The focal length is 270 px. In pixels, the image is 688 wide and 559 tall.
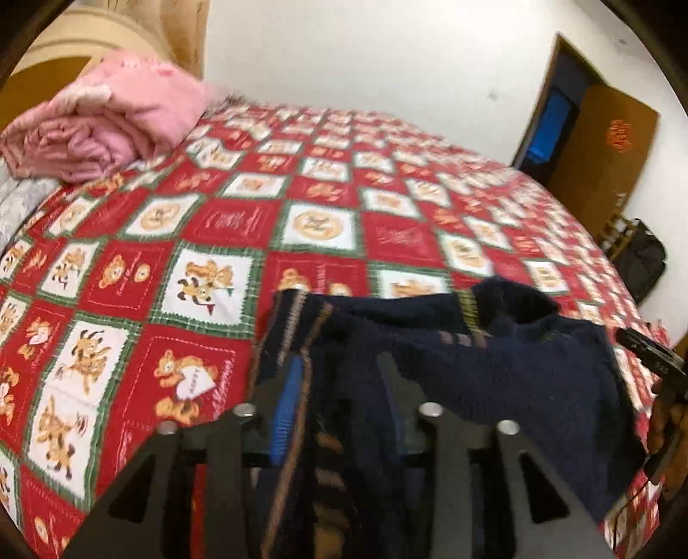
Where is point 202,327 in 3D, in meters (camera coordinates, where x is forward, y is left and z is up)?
(0.186, 0.105, -0.027)

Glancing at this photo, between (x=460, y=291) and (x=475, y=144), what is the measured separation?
2.164 meters

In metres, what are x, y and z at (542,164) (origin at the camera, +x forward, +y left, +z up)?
(2.943, -3.413, 2.128)

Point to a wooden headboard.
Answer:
(64, 56)

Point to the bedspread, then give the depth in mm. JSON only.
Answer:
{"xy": [300, 181], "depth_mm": 361}

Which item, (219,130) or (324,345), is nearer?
(324,345)

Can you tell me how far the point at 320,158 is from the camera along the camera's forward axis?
452 millimetres

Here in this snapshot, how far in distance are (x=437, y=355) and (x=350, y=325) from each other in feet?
0.217

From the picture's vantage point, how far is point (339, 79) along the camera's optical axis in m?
1.298

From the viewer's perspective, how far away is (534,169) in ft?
9.999

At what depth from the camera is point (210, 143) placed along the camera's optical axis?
16.62 inches

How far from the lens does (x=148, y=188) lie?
0.286 meters

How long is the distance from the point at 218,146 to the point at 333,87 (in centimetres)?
143.8

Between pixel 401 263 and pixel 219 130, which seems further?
pixel 219 130

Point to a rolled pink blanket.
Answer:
(99, 125)

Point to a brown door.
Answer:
[602,145]

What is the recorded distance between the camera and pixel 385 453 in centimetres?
12.3

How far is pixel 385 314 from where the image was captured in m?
0.200

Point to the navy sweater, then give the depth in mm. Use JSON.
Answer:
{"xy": [494, 369], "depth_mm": 176}

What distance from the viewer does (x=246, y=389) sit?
0.162 meters

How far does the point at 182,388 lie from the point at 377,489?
0.454ft

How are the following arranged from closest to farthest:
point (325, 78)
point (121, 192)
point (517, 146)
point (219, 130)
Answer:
point (121, 192), point (219, 130), point (325, 78), point (517, 146)
